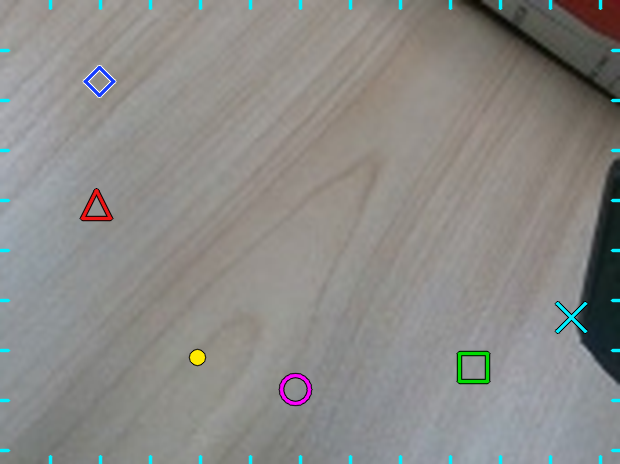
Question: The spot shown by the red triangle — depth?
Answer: Close to 14.7 cm.

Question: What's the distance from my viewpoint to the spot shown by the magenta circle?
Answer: Estimated at 14.1 cm.

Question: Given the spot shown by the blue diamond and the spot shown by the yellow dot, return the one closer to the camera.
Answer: the spot shown by the yellow dot

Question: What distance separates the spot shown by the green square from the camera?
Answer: About 15.5 cm.

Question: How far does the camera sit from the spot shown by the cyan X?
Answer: 16.9 cm or so.

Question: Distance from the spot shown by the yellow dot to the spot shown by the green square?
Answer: Roughly 5.3 cm.

